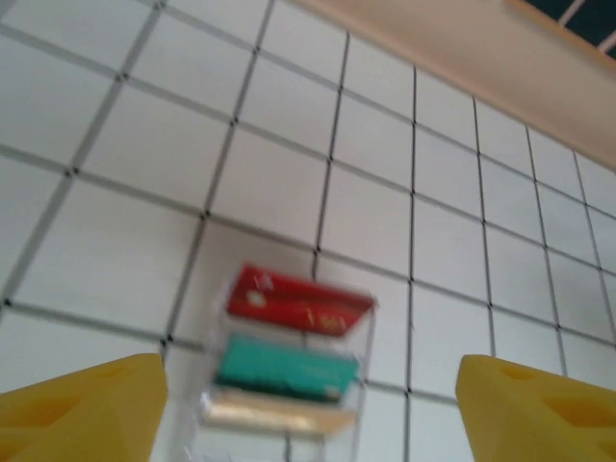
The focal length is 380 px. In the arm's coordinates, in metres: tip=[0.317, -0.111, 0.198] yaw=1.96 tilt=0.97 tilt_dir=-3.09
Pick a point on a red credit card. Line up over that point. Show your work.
Red credit card: pixel (266, 295)
Spot straight below the gripper: (186, 393)
Offset right in the image ≈ 0.032 m
Offset up in the image ≈ 0.055 m
Image right, in the arm's axes = (cos(yaw), sin(yaw)) = (cos(1.96), sin(1.96)) = (-0.379, 0.925)
Image up, in the arm's axes = (-sin(yaw), cos(yaw)) = (-0.925, -0.379)
Move = offset right × image right + offset up × image up = 0.032 × (-0.379, 0.925) + 0.055 × (-0.925, -0.379) = (-0.063, 0.009) m
New position = tip + move = (0.317, -0.111) + (-0.063, 0.009) = (0.254, -0.102) m
Distance to move = √((-0.063)² + 0.009²) = 0.064 m
Already lined up (within 0.02 m)? 0.064 ≥ 0.02, so no
